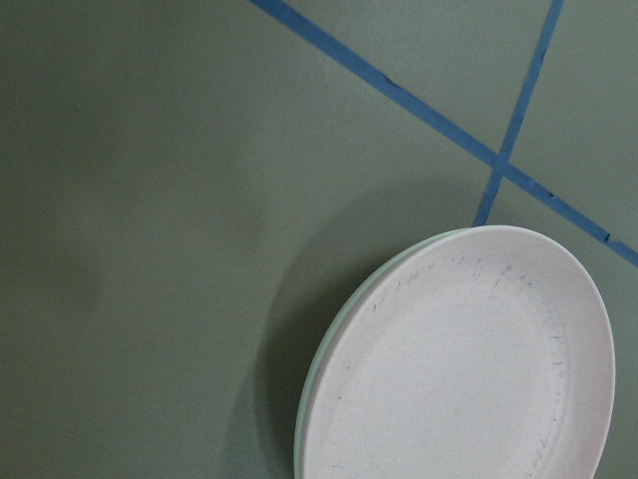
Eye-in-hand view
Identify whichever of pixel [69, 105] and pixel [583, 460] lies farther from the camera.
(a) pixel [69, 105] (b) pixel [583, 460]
b
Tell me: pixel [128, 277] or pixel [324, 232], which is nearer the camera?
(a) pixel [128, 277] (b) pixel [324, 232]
a
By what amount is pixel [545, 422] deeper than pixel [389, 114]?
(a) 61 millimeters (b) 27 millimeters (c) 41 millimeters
c
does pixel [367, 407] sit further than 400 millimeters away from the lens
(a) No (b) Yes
a
